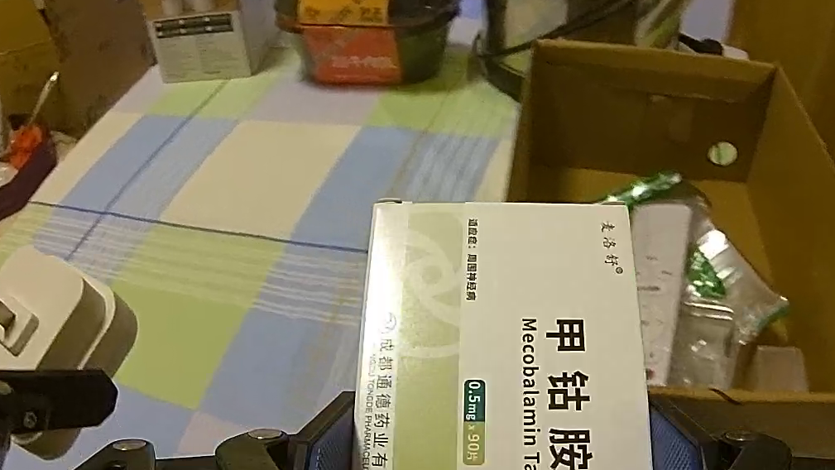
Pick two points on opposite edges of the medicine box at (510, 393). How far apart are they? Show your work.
Actual size ~ 6.3 cm
Edges: (357, 387), (648, 399)
Size in pixels = sqrt((648 - 357)**2 + (399 - 387)**2) = 291 px
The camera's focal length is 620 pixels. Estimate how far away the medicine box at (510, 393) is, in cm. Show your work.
Distance = focal length * actual size / size in pixels = 620 * 6.3 / 291 = 13.4 cm
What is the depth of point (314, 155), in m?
0.585
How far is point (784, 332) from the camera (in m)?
0.436
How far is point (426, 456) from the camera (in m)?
0.123
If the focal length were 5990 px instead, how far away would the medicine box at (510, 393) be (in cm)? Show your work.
Distance = focal length * actual size / size in pixels = 5990 * 6.3 / 291 = 129.7 cm
